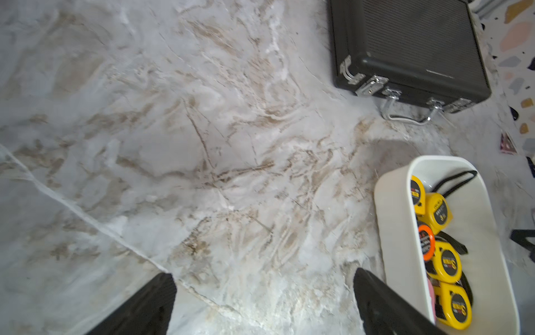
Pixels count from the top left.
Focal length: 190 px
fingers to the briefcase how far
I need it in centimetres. Around 36 cm.
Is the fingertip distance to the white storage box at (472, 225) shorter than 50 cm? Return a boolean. True
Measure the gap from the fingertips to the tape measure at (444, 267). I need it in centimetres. Around 33 cm.
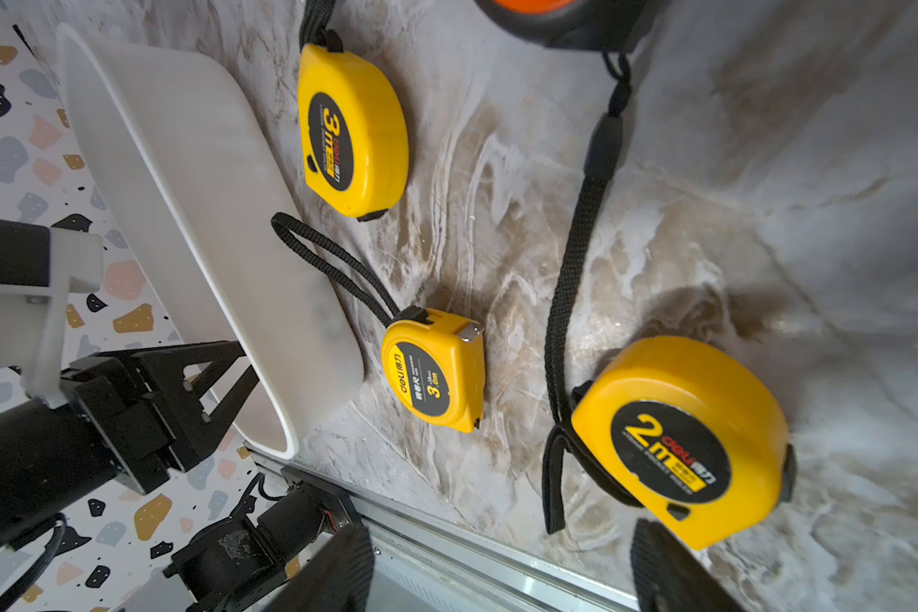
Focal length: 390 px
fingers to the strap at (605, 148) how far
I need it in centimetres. Around 10 cm.
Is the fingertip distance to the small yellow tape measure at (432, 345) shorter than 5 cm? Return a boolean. False
